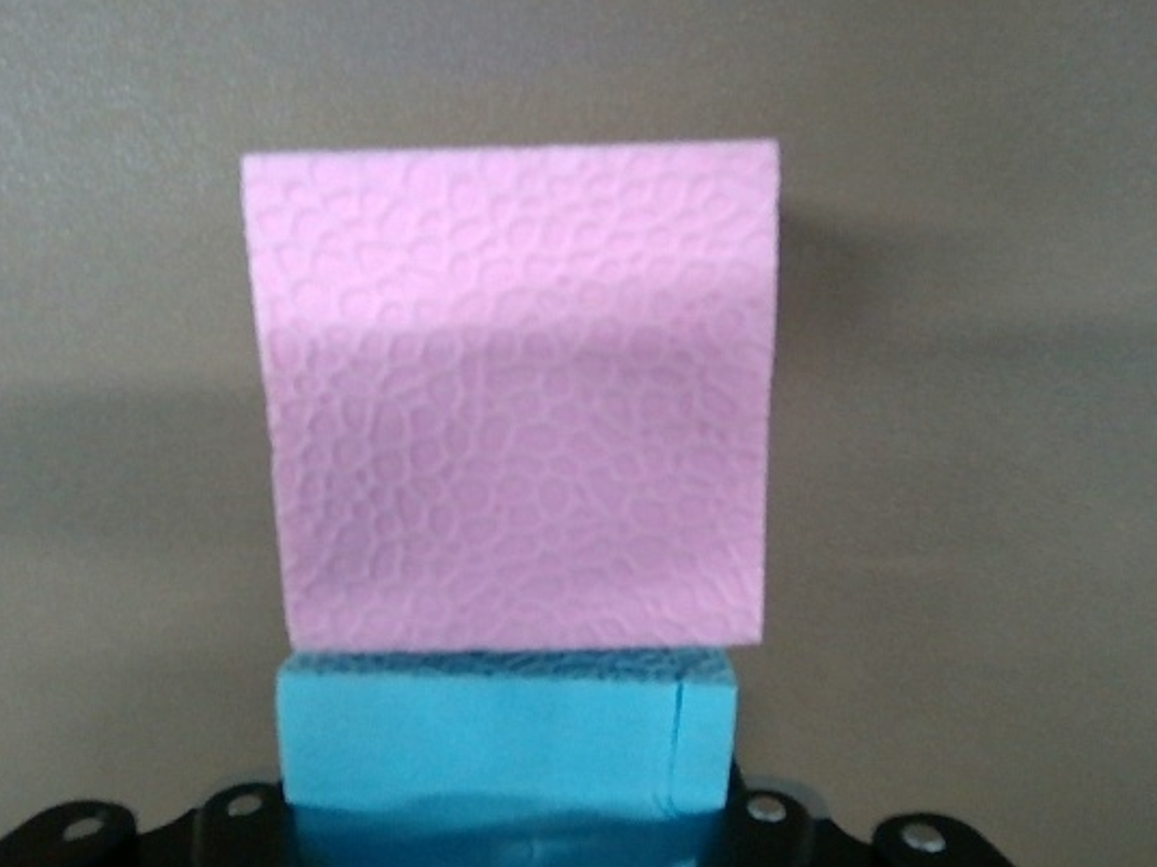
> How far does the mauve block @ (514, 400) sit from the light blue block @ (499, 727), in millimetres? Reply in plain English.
The straight-line distance between the light blue block @ (499, 727) and the mauve block @ (514, 400) is 42 mm.
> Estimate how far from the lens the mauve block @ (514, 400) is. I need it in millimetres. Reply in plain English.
Looking through the camera, the mauve block @ (514, 400) is about 94 mm away.
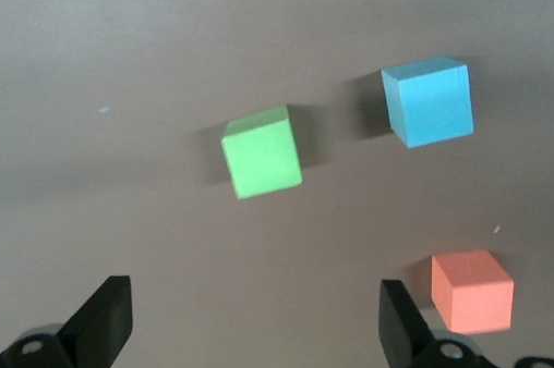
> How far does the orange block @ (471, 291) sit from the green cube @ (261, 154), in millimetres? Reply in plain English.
The straight-line distance between the green cube and the orange block @ (471, 291) is 256 mm.
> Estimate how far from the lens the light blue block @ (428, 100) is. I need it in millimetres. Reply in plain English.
Looking through the camera, the light blue block @ (428, 100) is about 358 mm away.
